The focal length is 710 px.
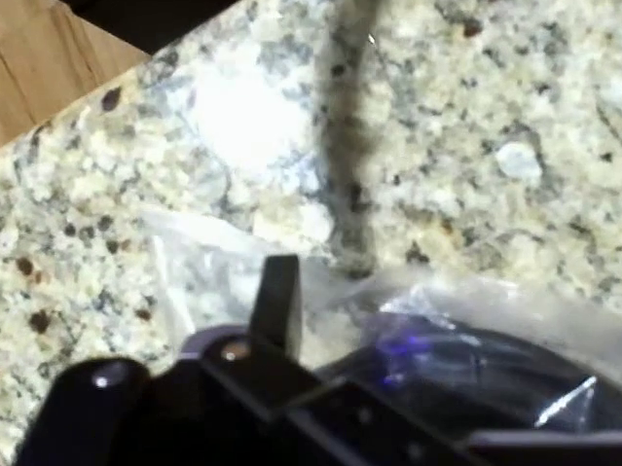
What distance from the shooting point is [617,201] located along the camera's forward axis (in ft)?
0.56

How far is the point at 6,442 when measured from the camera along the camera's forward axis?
0.750ft

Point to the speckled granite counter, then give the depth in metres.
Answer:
(566,105), 0.177 metres

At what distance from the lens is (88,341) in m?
0.22

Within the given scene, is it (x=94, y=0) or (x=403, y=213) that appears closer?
(x=403, y=213)

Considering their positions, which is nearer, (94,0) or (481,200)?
(481,200)

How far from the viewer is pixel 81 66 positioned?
126.0 centimetres

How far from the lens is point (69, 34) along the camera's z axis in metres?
1.27

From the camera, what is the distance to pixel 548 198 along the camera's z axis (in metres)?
0.18

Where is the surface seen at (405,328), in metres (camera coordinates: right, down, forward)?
(0.024, 0.024, 0.181)

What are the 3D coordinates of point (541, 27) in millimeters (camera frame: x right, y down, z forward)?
(60, -53, 180)

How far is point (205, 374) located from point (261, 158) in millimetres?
102

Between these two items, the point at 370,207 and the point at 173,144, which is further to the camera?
the point at 173,144

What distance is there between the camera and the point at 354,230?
19.4 cm

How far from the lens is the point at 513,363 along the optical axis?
0.17m

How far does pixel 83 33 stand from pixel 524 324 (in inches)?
48.41

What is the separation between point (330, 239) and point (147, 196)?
0.194ft

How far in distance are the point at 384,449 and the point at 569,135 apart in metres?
0.12
